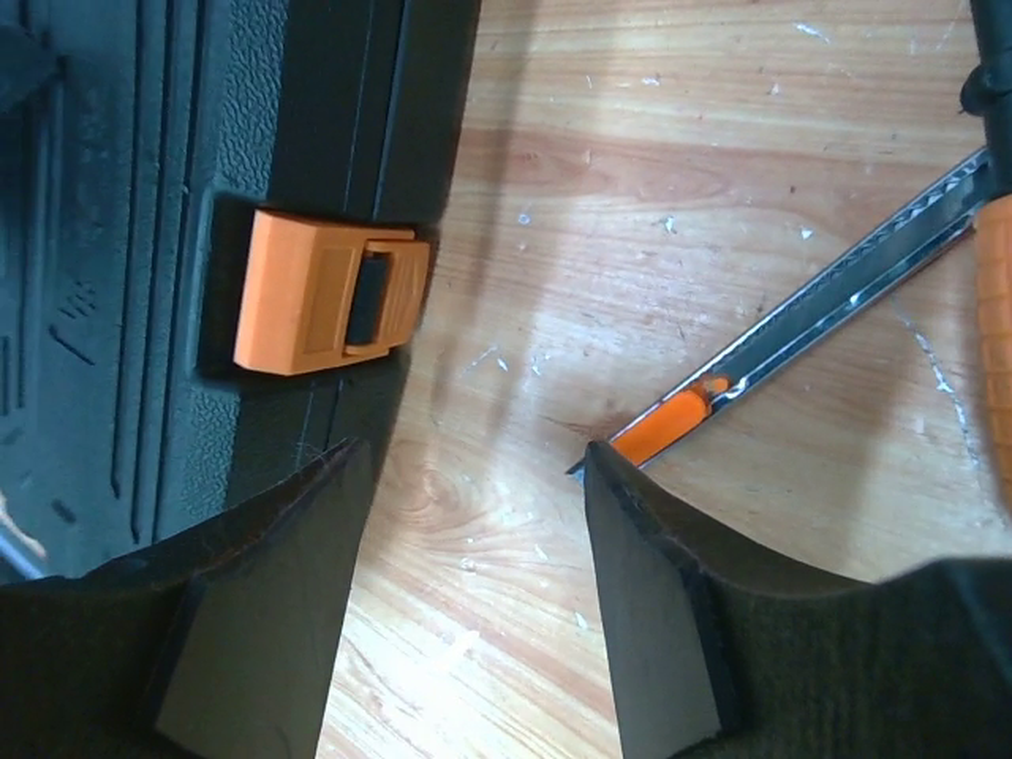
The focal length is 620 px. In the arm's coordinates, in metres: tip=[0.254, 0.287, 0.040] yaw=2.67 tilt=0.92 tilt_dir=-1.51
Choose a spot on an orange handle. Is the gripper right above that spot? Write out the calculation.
Orange handle: at (996, 217)
Going straight down, the gripper lands at: (531, 436)
Gap right in the picture: about 0.098 m
Gap up in the picture: about 0.051 m
Picture right, in the arm's axes = (cos(yaw), sin(yaw)) = (cos(2.67), sin(2.67)) = (-0.891, 0.454)
Picture up, in the arm's axes = (-sin(yaw), cos(yaw)) = (-0.454, -0.891)
Move = gap right * picture right + gap up * picture up = 0.098 * (-0.891, 0.454) + 0.051 * (-0.454, -0.891) = (-0.110, -0.001) m
Target = tip + move = (0.254, 0.287) + (-0.110, -0.001) = (0.144, 0.286) m
Length of the move = sqrt((-0.110)^2 + (-0.001)^2) = 0.110 m
Lined up (within 0.02 m)? 0.110 >= 0.02, so no
